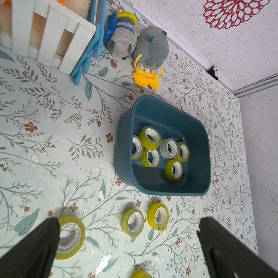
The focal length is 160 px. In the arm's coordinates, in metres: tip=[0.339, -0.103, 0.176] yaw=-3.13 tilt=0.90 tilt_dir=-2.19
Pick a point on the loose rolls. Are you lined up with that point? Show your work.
Loose rolls: at (69, 237)
Where the gripper would land if lowered vertically: (61, 195)
Gap right in the image ≈ 0.013 m
Gap up in the image ≈ -0.055 m
Image right, in the arm's axes = (cos(yaw), sin(yaw)) = (cos(-3.13), sin(-3.13)) = (-1.000, -0.012)
Image up, in the arm's axes = (-sin(yaw), cos(yaw)) = (0.012, -1.000)
Move = gap right × image right + gap up × image up = 0.013 × (-1.000, -0.012) + (-0.055) × (0.012, -1.000) = (-0.014, 0.055) m
Target = tip + move = (0.339, -0.103) + (-0.014, 0.055) = (0.325, -0.048) m
Length of the move = √((-0.014)² + 0.055²) = 0.057 m
Lined up (within 0.02 m)? 0.057 ≥ 0.02, so no
